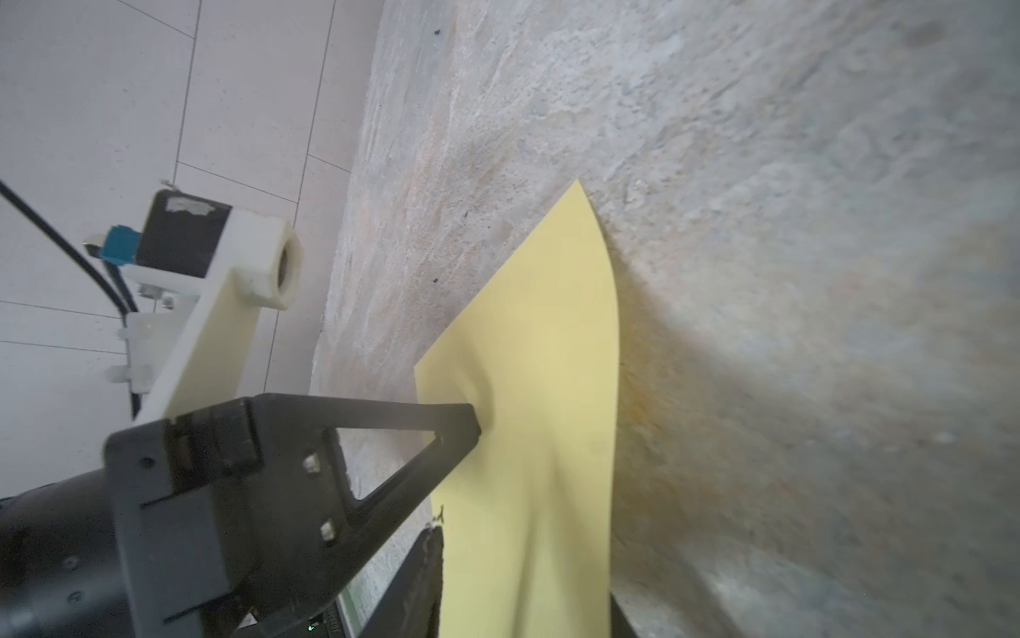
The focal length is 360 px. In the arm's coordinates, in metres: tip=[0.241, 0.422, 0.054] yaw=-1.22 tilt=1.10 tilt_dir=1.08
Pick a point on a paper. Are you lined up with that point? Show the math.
Paper: pixel (541, 387)
Where the gripper would land if it went straight down: (591, 523)
Offset right in the image ~ -0.016 m
Offset up in the image ~ 0.043 m
Image right, in the arm's axes = (cos(yaw), sin(yaw)) = (cos(-1.22), sin(-1.22)) = (0.344, -0.939)
Image up, in the arm's axes = (-sin(yaw), cos(yaw)) = (0.939, 0.344)
Move = offset right * image right + offset up * image up = -0.016 * (0.344, -0.939) + 0.043 * (0.939, 0.344) = (0.035, 0.030) m
New position = tip + move = (0.241, 0.422) + (0.035, 0.030) = (0.276, 0.452) m
Distance to move = sqrt(0.035**2 + 0.030**2) = 0.046 m
Lined up (within 0.02 m)? 0.046 >= 0.02, so no
